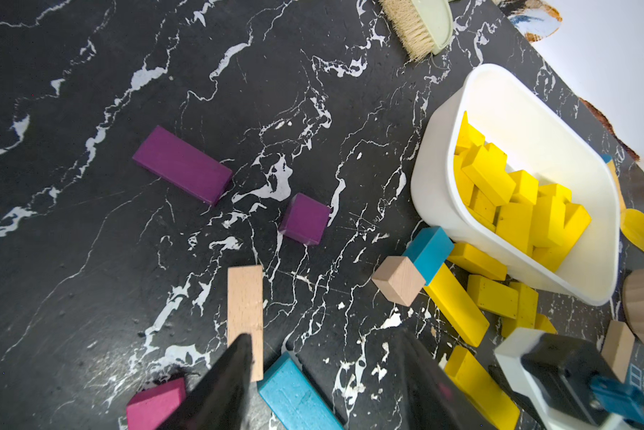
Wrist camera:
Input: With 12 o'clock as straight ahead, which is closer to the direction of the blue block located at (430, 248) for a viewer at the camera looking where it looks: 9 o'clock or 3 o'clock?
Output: 3 o'clock
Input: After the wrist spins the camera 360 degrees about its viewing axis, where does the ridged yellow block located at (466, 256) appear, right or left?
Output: Right
